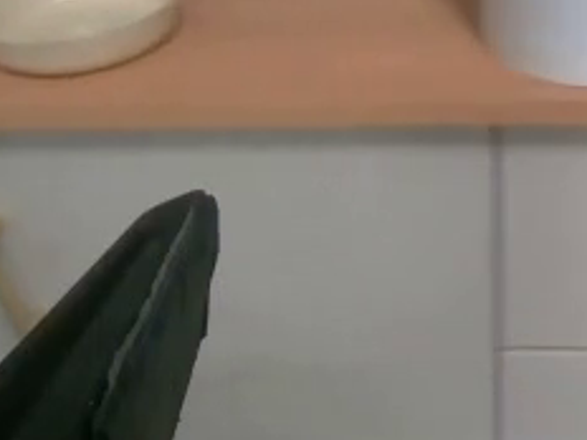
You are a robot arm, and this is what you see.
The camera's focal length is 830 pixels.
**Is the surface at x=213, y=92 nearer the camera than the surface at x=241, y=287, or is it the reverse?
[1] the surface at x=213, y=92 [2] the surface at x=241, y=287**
1

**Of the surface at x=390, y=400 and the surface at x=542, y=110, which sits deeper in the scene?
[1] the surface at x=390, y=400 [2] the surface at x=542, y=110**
1

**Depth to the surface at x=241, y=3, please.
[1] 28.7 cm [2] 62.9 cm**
2

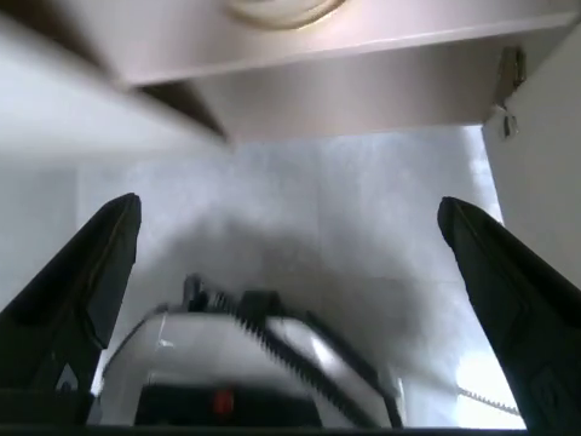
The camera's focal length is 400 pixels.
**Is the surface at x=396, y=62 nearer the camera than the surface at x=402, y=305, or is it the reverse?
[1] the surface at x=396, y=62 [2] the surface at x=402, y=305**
1

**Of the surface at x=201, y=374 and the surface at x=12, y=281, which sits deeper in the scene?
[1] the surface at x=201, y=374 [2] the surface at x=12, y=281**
2

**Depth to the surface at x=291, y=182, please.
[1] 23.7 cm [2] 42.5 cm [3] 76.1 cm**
3

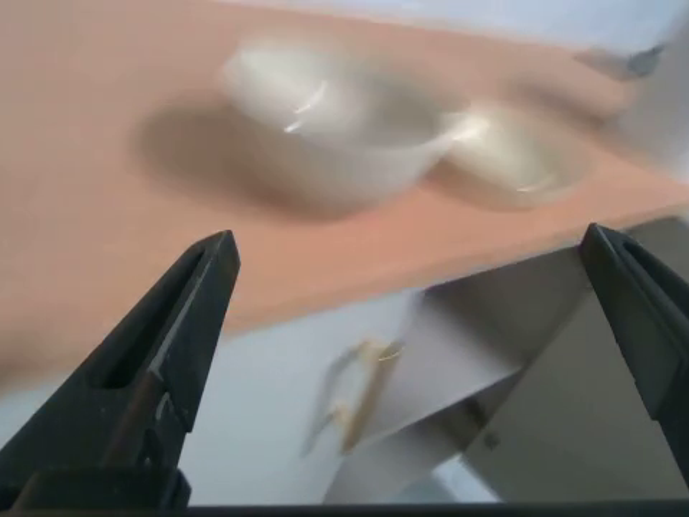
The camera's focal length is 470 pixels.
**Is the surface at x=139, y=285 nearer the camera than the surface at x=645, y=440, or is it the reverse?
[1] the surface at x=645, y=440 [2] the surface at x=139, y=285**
2

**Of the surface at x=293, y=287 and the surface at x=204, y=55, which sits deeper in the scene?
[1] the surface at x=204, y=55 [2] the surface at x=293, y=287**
1

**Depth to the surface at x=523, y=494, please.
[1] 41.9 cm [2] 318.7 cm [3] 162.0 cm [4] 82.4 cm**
4

